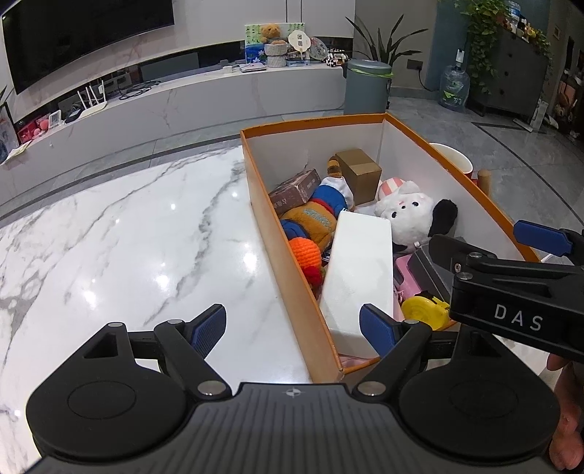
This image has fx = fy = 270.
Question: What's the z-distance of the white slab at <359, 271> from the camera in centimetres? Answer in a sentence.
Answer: In this image, the depth of the white slab at <359, 271> is roughly 23.0 cm.

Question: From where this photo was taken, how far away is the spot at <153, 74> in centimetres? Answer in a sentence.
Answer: The image puts the spot at <153, 74> at a depth of 138.9 cm.

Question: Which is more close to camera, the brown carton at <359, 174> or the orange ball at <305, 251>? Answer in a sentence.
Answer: Weighing the brown carton at <359, 174> against the orange ball at <305, 251> for camera distance, the nearer is the orange ball.

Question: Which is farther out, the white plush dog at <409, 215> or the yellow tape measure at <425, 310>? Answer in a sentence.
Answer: Of the white plush dog at <409, 215> and the yellow tape measure at <425, 310>, the one with the larger depth is the white plush dog.

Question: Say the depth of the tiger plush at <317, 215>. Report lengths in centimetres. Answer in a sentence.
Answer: The distance between the camera and the tiger plush at <317, 215> comes out to 30.0 cm.

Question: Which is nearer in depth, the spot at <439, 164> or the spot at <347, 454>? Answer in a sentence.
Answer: The spot at <439, 164> and the spot at <347, 454> differ in depth, and the closer of them is the spot at <347, 454>.

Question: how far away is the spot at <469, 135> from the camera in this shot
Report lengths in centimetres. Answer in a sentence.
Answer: Seen from the camera, the spot at <469, 135> lies at a depth of 156.6 cm.

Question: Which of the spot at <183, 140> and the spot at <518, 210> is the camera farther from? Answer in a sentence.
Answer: Comparing how far the spot at <183, 140> and the spot at <518, 210> are from the camera, the farther is the spot at <183, 140>.

